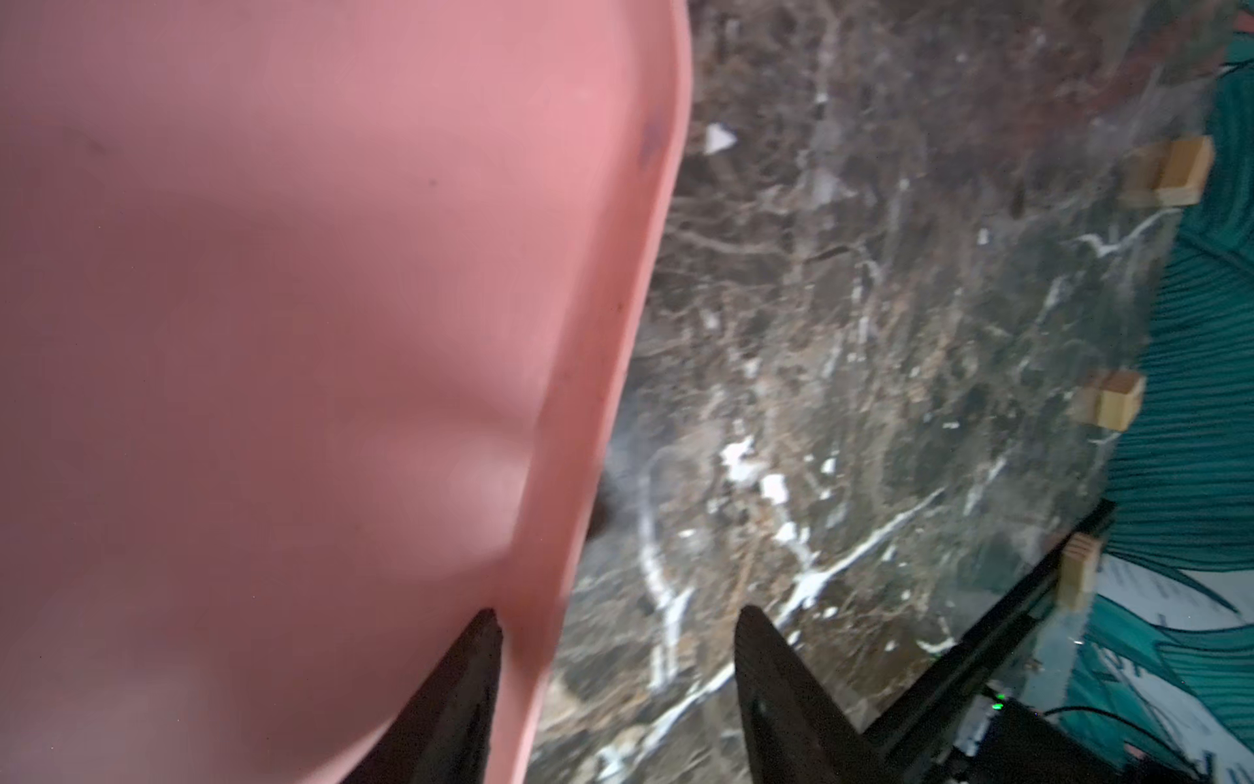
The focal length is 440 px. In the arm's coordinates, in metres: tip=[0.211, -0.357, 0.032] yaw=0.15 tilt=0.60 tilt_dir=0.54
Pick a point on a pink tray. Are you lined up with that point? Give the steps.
Pink tray: at (333, 210)
Where the gripper would land if lowered straight down: (571, 583)
Gap right in the image ≈ -0.040 m
Gap up in the image ≈ 0.079 m
Image right, in the arm's axes = (cos(yaw), sin(yaw)) = (cos(0.15), sin(0.15)) = (0.989, 0.149)
Image up, in the arm's axes = (-sin(yaw), cos(yaw)) = (-0.149, 0.989)
Move = gap right * image right + gap up * image up = -0.040 * (0.989, 0.149) + 0.079 * (-0.149, 0.989) = (-0.051, 0.072) m
Goal = tip + move = (0.211, -0.357) + (-0.051, 0.072) = (0.160, -0.285) m
Length of the move = sqrt((-0.051)^2 + 0.072^2) = 0.088 m
Lined up (within 0.02 m)? 0.088 >= 0.02, so no
